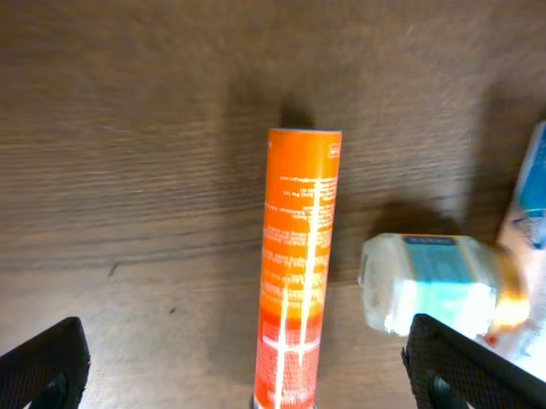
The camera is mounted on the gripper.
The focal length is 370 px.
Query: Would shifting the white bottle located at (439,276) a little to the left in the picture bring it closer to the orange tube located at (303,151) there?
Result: Yes
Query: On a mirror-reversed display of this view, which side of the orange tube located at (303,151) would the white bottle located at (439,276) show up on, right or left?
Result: Left
